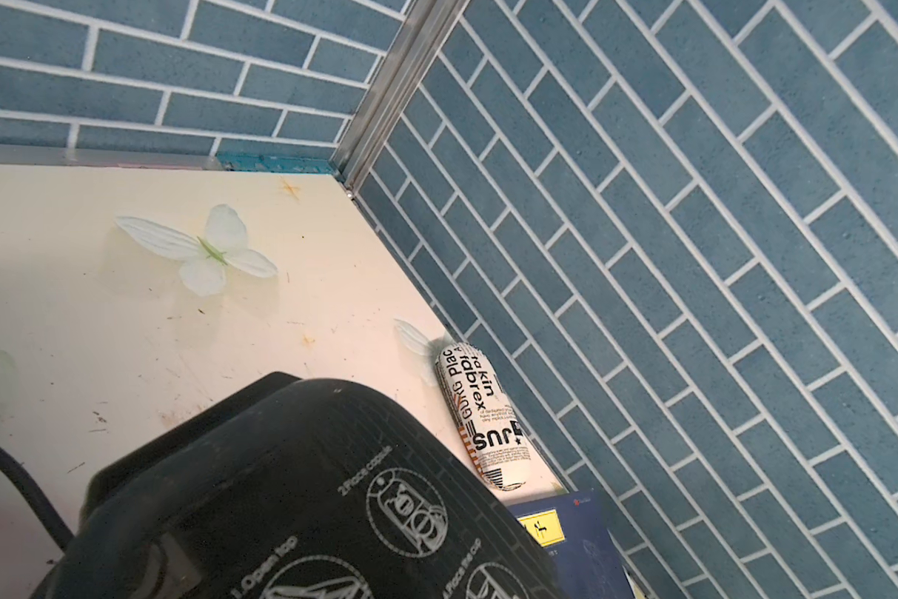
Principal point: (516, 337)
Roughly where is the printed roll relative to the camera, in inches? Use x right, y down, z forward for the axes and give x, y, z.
(-0.6, 1.8, 19.5)
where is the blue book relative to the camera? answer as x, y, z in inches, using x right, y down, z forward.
(2.4, 5.7, 20.7)
